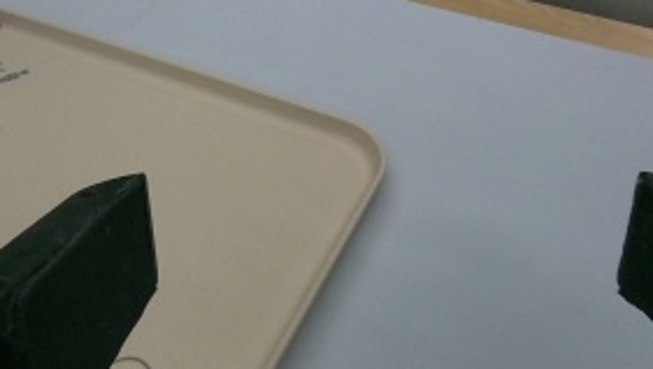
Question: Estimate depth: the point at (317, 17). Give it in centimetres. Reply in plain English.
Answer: In this image, the depth of the point at (317, 17) is roughly 39.2 cm.

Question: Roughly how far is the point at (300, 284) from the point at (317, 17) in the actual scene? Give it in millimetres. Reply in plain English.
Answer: The real-world distance between the point at (300, 284) and the point at (317, 17) is approximately 240 mm.

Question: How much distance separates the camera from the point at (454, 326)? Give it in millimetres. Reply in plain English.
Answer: Looking through the camera, the point at (454, 326) is about 218 mm away.

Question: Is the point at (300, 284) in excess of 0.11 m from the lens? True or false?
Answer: True

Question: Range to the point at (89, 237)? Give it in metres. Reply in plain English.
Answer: Measured from the camera, the point at (89, 237) is 0.071 m away.

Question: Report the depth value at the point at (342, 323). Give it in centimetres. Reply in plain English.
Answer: The z-distance from the camera to the point at (342, 323) is 21.9 cm.

